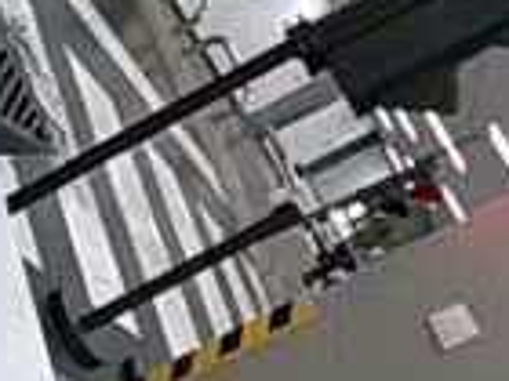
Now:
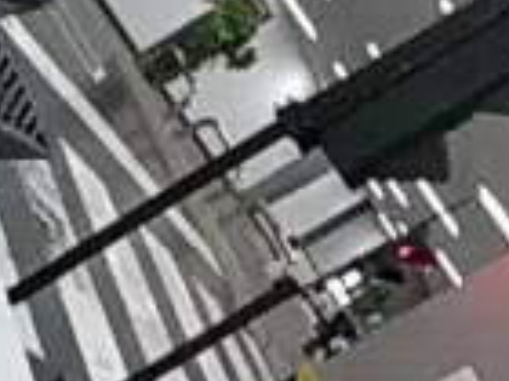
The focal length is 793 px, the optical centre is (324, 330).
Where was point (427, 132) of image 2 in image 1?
[438, 62]
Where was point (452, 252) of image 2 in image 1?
[457, 188]
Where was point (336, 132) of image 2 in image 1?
[345, 55]
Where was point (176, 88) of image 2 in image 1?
[187, 3]
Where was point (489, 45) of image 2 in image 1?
out of view
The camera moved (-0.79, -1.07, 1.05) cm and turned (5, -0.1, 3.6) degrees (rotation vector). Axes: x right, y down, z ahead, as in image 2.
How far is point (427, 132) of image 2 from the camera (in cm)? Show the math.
Match in image 1: (438, 62)
Lens distortion: small
With the camera's turn undone = (438, 62) rotated by (-5, 0.1, -3.6) degrees = (422, 131)
Disparity in x = 422 - 427 = -5 px, too small to triangulate
Estimated depth: about 211.5 cm
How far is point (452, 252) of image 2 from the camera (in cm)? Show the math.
Match in image 1: (457, 188)
Lens distortion: small
With the camera's turn undone = (457, 188) rotated by (-5, 0.1, -3.6) degrees = (450, 250)
Disparity in x = 450 - 452 = -2 px, too small to triangulate
Estimated depth: about 807.4 cm
